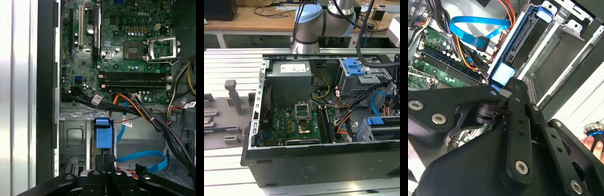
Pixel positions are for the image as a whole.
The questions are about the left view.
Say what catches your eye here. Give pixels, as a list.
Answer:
- blue ribbon cable (146, 153)

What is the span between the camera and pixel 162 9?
36.9cm

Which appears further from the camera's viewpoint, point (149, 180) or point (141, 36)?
point (141, 36)

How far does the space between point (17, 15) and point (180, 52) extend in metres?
0.372

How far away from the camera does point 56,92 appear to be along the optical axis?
201mm

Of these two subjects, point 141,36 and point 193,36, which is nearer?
point 193,36

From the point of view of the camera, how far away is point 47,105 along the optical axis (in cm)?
19.5

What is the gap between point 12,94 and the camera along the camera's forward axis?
36.3 centimetres

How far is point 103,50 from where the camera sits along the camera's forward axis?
0.359m

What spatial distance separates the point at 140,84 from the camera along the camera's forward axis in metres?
0.355

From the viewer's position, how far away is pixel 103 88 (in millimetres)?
355

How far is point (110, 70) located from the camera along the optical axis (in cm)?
35.9

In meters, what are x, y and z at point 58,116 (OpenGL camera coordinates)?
(-0.050, -0.023, -0.202)

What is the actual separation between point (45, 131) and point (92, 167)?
0.082 m

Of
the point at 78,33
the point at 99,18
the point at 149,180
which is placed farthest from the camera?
the point at 78,33

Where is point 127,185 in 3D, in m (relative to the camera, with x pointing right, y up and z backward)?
(0.018, -0.053, -0.098)

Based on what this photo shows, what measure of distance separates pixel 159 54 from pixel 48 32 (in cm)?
26.2

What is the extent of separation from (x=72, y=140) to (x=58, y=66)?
0.214 metres
